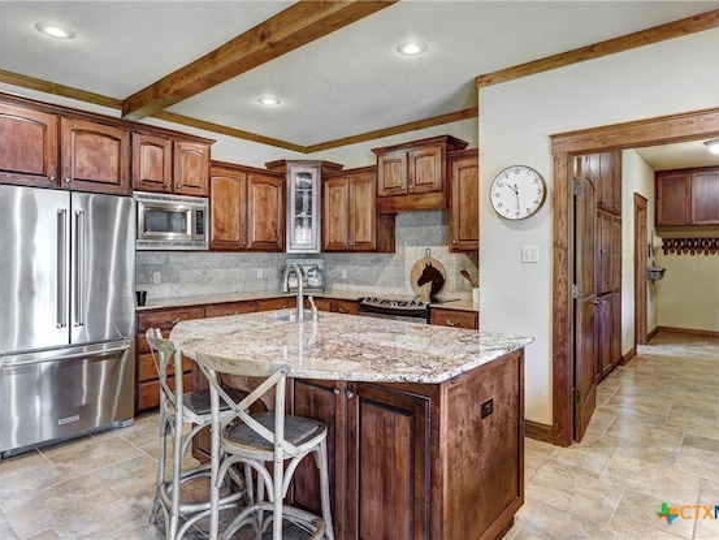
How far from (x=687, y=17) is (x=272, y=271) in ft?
14.6

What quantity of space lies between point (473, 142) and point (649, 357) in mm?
3859

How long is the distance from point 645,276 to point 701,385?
2392 millimetres

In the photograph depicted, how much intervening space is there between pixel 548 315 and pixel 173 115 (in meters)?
3.91

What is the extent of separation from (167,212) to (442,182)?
2.53 m

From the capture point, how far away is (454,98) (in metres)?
4.05

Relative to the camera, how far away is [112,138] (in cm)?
355

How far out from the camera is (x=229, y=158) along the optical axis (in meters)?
5.11

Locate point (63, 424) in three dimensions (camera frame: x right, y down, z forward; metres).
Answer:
(-2.12, 1.10, 3.18)

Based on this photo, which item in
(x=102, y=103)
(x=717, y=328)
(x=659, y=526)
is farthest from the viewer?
(x=717, y=328)

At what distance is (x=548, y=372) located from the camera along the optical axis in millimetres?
3318

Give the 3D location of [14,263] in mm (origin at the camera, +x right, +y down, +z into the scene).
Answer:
(-2287, -43, 2954)

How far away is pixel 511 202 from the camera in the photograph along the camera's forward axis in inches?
135

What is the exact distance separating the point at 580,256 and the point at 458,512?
2.27 metres

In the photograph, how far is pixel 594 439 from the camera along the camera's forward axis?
3.35 metres

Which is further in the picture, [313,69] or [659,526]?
[313,69]

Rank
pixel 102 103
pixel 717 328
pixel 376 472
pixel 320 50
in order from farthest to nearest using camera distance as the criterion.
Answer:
pixel 717 328
pixel 102 103
pixel 320 50
pixel 376 472

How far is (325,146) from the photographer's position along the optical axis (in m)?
5.77

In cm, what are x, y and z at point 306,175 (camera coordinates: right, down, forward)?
(-63, -111, 529)

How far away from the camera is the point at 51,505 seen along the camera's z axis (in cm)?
241

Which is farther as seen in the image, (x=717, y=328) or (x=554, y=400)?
(x=717, y=328)

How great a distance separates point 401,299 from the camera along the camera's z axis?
457 cm
